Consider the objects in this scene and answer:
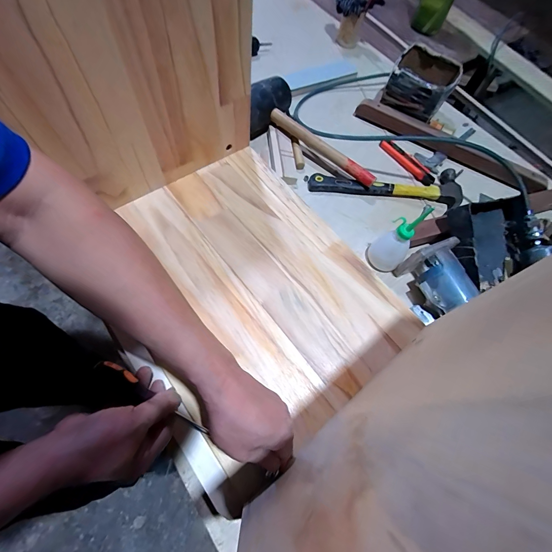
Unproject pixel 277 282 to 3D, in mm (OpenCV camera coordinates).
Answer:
(3, 10, 451)

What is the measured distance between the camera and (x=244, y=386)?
0.968ft

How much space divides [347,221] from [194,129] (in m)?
0.33

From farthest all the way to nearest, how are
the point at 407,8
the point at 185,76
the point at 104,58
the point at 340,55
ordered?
the point at 407,8 → the point at 340,55 → the point at 185,76 → the point at 104,58

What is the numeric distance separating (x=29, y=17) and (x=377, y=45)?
94.8 cm

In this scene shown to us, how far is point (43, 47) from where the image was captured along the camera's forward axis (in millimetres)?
278

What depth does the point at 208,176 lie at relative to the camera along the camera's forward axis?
0.52 m

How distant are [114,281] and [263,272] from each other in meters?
0.24

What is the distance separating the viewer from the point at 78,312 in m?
1.16

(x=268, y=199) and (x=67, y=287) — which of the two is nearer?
(x=67, y=287)

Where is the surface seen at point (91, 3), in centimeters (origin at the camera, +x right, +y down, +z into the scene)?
(-17.5, -25.9, 27.4)

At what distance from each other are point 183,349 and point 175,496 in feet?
3.40

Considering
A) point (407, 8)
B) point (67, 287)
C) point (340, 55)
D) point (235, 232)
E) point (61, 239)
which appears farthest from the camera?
point (407, 8)

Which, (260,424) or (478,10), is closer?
(260,424)

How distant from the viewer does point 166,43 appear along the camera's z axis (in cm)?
33.8

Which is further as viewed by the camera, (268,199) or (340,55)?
(340,55)

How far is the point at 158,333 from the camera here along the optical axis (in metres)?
0.27

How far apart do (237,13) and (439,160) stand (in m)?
0.55

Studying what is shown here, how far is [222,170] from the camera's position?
53.6 cm

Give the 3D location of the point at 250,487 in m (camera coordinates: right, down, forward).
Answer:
(-0.029, 0.247, 0.335)

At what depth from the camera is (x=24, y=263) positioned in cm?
124.1

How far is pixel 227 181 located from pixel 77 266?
1.093ft

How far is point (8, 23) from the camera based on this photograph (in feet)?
0.83
